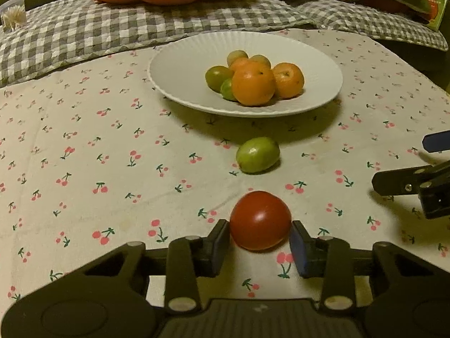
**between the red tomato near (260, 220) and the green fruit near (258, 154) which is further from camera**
Comparing the green fruit near (258, 154) and the red tomato near (260, 220), the more distant object is the green fruit.

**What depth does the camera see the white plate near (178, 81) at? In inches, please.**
From the viewpoint of this photo, the white plate near (178, 81) is 10 in away.

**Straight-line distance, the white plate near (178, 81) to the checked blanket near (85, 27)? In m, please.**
A straight line from the white plate near (178, 81) to the checked blanket near (85, 27) would be 0.25 m long.

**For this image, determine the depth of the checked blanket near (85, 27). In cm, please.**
The z-distance from the camera to the checked blanket near (85, 27) is 32 cm.

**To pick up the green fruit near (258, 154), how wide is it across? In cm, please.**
The real width of the green fruit near (258, 154) is roughly 4 cm.

